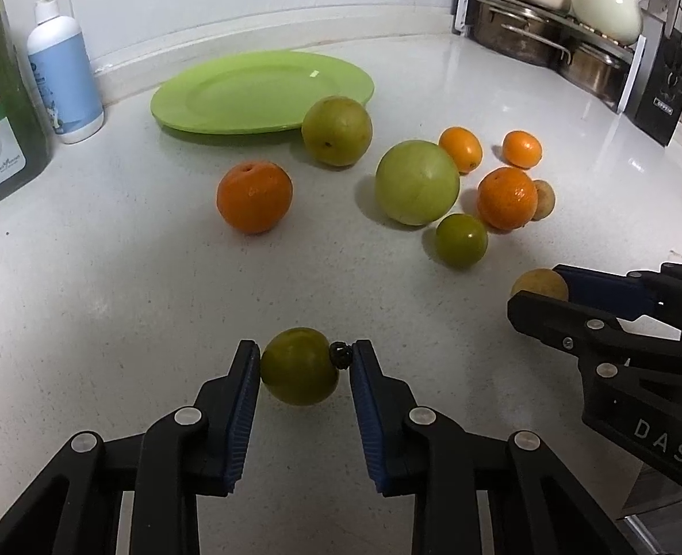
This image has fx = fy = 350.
<question>What distance separates the spot at (585, 161) from the camera, in meters? Digits only.</question>
<answer>0.304</answer>
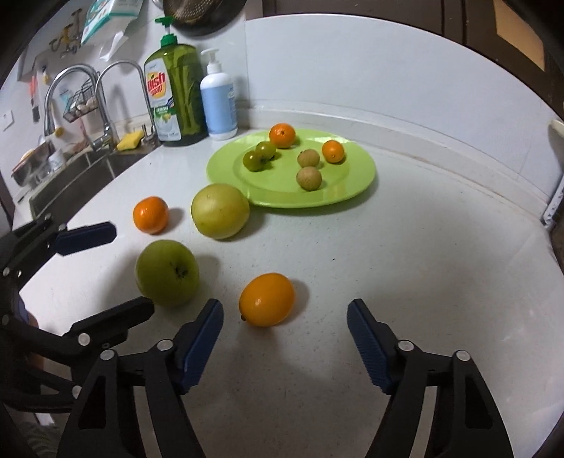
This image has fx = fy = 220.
<question>What distance separates the spot at (281, 329) from the camera, in meters? Digits only.</question>
<answer>0.142</answer>
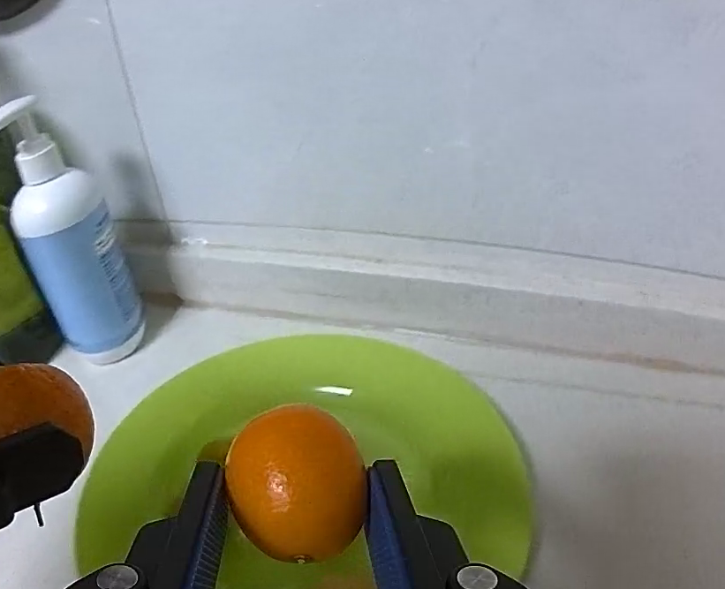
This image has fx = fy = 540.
<question>What distance separates the spot at (245, 181) from the camera, in meters? Digits only.</question>
<answer>0.340</answer>
